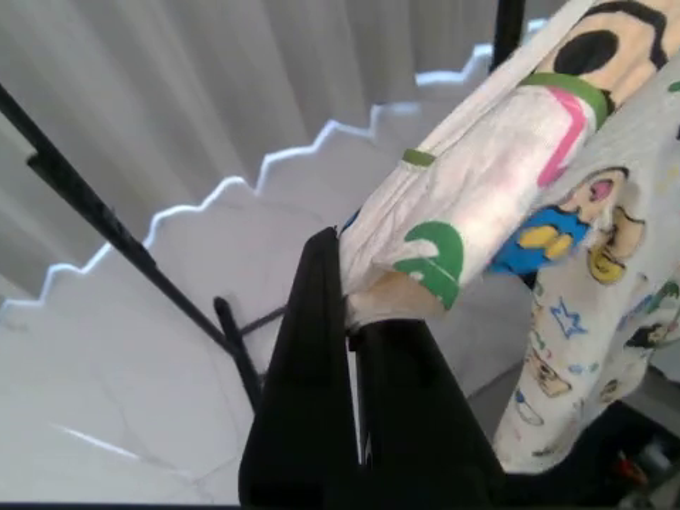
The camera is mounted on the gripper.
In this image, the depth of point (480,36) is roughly 152 centimeters.
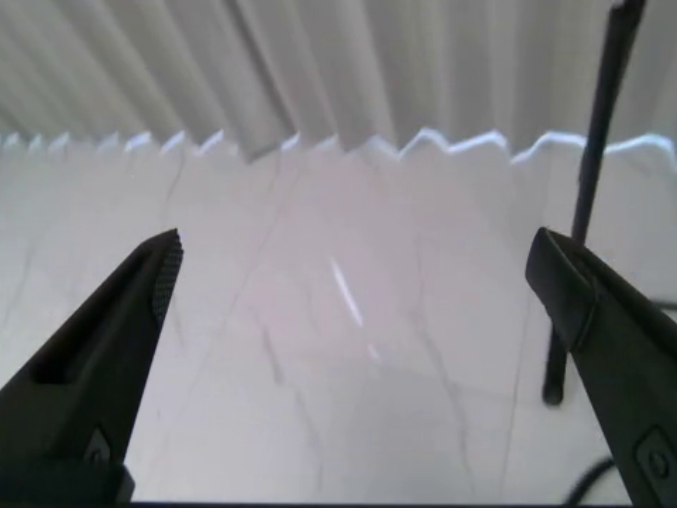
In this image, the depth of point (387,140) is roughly 151 centimeters.
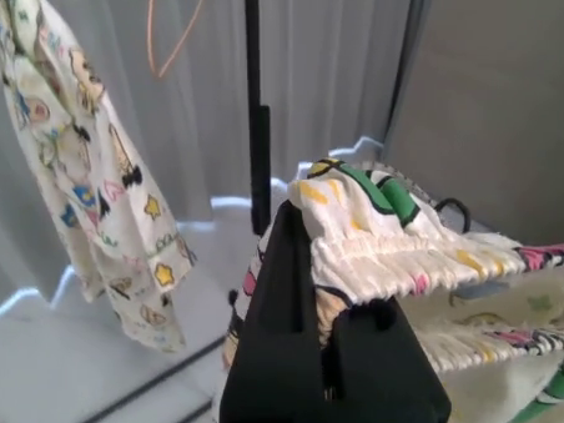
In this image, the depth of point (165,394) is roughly 104 centimeters.
